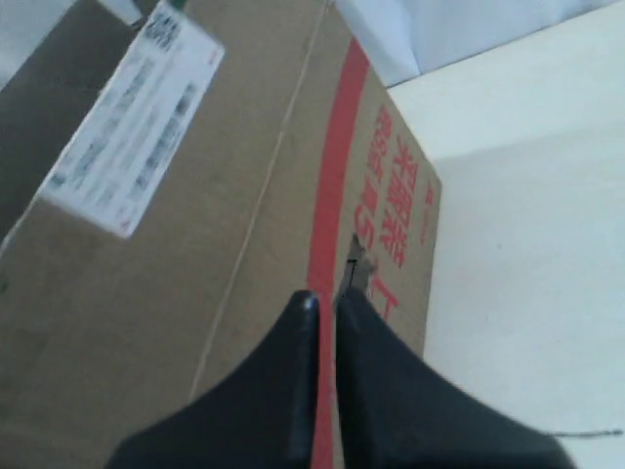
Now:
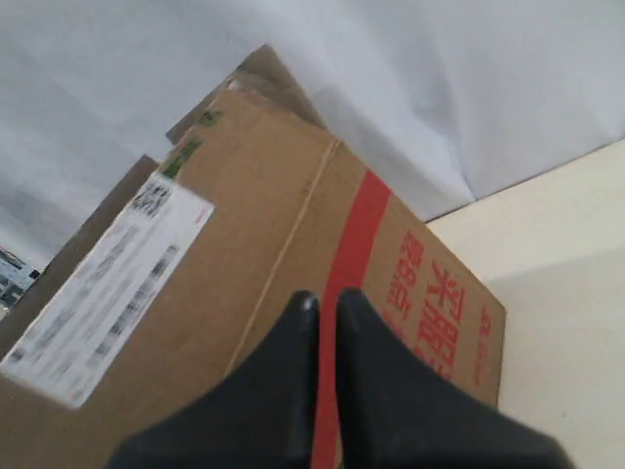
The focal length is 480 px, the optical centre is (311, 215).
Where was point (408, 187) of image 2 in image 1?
hidden
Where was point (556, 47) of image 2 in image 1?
out of view
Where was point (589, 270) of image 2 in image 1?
[527, 146]
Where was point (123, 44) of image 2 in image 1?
out of view
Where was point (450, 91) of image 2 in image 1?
out of view
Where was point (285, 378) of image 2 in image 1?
on the gripper
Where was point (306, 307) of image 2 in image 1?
on the gripper
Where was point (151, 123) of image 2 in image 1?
out of view
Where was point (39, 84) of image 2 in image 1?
out of view
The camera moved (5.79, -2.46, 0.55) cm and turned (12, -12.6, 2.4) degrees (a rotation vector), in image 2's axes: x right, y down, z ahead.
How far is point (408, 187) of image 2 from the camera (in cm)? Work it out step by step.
Same point in image 1: hidden, so can't triangulate
Depth by eye: about 47.7 cm
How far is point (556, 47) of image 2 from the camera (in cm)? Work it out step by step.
Same point in image 1: out of view, so can't triangulate
Depth by eye: about 35.5 cm
